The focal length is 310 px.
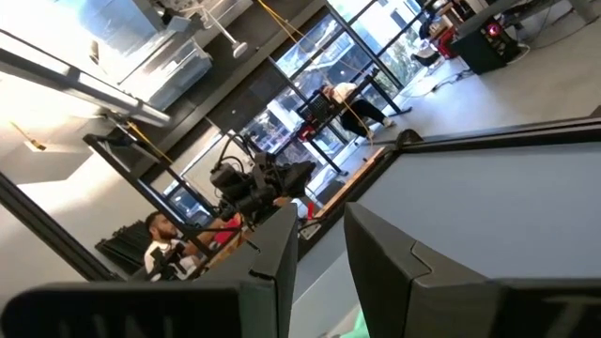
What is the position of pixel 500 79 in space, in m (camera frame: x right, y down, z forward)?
(1.765, -0.783, 2.658)

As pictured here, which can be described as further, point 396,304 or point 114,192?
point 114,192

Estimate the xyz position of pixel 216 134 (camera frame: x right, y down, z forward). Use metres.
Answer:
(-0.977, -0.401, 3.625)

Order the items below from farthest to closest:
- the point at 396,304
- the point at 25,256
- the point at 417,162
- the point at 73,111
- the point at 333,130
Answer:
the point at 333,130
the point at 73,111
the point at 25,256
the point at 417,162
the point at 396,304

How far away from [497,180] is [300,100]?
11.179ft

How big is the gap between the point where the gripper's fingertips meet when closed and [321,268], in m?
0.585

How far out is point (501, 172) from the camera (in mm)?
402

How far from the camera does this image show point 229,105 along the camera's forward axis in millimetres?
3653

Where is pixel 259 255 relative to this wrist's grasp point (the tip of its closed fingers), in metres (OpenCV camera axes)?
(-0.019, 0.001, -0.042)

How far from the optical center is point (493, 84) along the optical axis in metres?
2.665

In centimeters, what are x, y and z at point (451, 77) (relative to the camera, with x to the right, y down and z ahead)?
(174.3, -104.3, 347.8)

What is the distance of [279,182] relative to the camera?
25.84 inches

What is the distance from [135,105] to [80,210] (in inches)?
42.77

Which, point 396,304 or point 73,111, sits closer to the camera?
point 396,304

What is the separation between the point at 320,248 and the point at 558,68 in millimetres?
2385

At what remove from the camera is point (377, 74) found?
146.41 inches

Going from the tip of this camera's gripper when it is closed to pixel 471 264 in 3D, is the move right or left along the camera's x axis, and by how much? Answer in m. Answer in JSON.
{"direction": "right", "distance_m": 0.174}

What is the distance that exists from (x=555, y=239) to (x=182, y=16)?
323.4 cm

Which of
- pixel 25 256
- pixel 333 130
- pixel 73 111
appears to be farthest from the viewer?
pixel 333 130

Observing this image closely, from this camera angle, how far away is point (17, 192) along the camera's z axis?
63.2 cm

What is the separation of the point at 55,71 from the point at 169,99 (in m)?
1.549

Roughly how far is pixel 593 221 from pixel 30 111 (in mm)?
3264

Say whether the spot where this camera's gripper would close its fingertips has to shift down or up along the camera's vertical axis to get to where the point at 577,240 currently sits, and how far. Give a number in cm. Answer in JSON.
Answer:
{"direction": "down", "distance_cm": 4.4}

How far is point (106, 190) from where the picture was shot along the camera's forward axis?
290.8 cm

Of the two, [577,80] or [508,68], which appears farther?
[508,68]

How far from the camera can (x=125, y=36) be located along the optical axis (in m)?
2.674

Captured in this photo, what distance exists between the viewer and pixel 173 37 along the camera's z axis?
315.1cm
